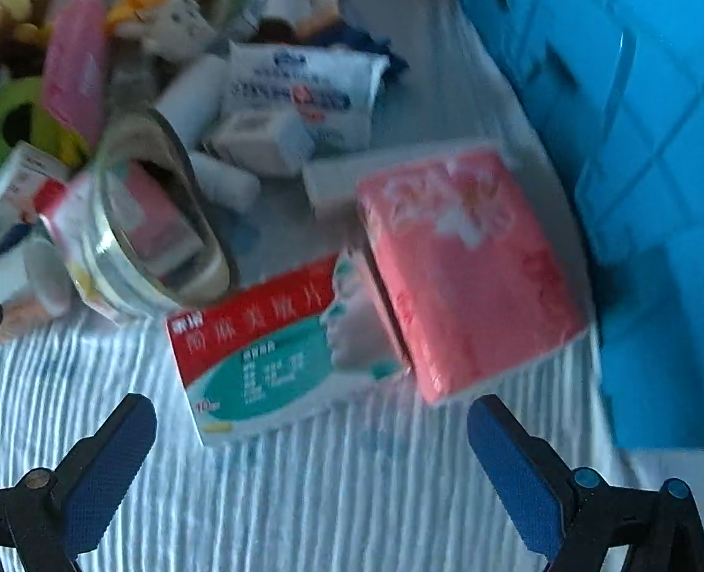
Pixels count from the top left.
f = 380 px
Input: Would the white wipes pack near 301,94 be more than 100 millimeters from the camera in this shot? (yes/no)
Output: yes
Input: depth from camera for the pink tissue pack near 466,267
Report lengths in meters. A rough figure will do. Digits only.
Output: 0.17
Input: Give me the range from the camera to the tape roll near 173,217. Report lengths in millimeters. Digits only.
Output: 173
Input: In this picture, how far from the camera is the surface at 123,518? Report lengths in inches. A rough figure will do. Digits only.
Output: 6
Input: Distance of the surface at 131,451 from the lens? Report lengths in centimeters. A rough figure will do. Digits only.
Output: 8
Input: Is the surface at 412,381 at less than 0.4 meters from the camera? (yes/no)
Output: yes
